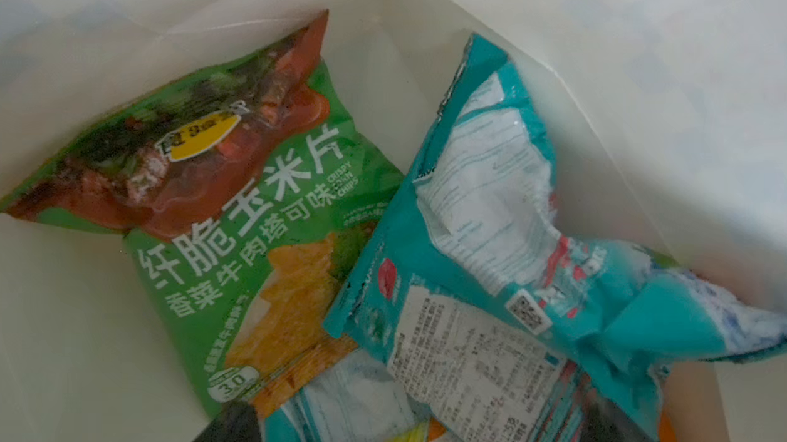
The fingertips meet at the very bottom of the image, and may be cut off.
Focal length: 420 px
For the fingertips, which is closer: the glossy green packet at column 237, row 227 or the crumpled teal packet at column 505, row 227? crumpled teal packet
